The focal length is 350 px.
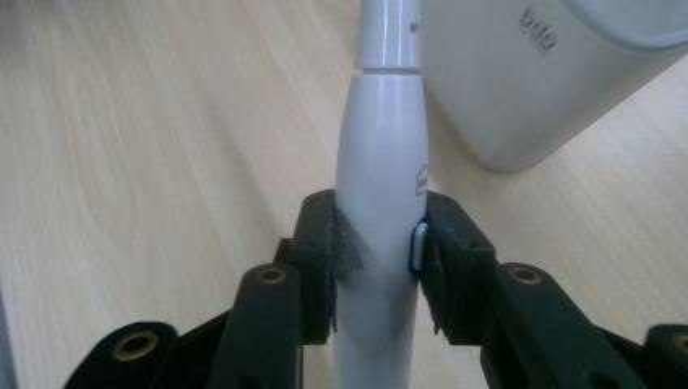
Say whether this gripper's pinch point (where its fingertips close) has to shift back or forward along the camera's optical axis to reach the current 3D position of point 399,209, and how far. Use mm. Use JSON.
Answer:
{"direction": "back", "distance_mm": 25}

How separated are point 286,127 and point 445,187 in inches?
4.36

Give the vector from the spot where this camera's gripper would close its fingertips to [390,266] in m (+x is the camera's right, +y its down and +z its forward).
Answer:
(0.003, 0.012, -0.021)

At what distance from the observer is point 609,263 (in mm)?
217

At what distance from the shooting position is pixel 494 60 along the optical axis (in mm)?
181

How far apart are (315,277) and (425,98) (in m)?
0.208

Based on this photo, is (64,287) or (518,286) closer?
(518,286)

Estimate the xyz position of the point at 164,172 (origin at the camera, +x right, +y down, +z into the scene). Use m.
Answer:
(-0.109, -0.013, 0.215)

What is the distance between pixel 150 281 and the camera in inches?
7.54

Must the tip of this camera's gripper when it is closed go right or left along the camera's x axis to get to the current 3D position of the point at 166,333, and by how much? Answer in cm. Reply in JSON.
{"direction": "left", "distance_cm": 3.9}

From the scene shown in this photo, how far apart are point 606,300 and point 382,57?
21.7 cm

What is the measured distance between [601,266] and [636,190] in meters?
0.067

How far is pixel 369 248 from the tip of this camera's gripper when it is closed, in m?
0.024

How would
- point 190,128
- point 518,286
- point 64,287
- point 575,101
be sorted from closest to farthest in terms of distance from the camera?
point 518,286
point 575,101
point 64,287
point 190,128

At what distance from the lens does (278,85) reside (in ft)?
0.805

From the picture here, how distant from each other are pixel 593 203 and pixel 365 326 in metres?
0.211

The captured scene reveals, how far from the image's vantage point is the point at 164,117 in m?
0.229

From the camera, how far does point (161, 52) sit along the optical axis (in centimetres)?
24.7

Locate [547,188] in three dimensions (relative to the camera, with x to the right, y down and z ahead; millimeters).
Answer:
(136, -4, 233)

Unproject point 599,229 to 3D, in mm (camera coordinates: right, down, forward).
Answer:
(165, 23, 225)

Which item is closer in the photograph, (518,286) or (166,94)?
(518,286)

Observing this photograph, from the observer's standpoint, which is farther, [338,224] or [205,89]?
[205,89]

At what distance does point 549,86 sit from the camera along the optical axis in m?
0.159

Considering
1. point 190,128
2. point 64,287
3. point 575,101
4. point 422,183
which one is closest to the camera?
point 422,183

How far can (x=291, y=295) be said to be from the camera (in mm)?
63

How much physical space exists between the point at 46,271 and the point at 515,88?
26.5 centimetres

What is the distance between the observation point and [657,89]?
0.276m
